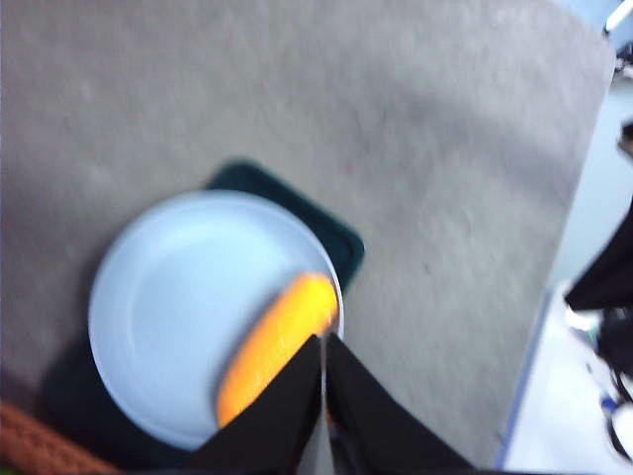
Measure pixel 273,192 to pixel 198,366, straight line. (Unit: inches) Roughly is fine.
About 7 in.

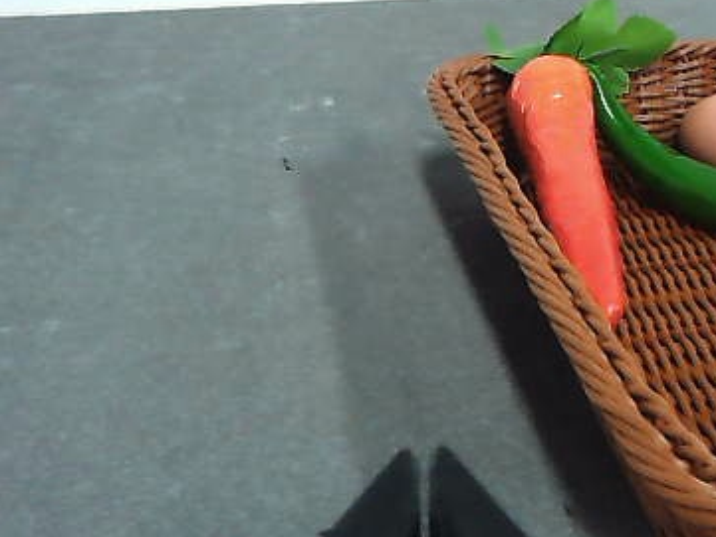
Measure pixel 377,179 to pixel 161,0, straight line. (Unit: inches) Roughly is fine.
About 13 in.

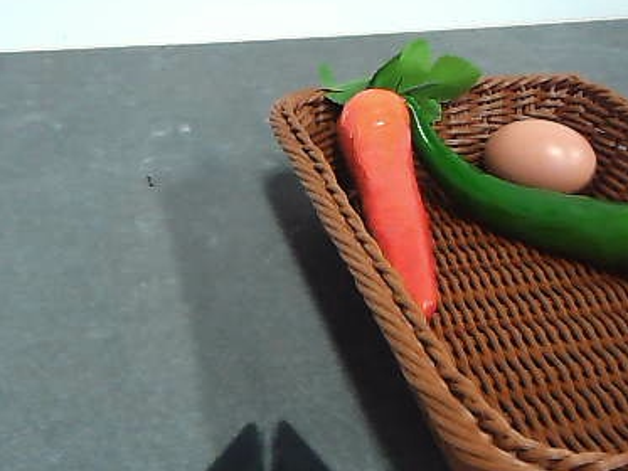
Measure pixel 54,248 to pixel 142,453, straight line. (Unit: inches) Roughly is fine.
About 6 in.

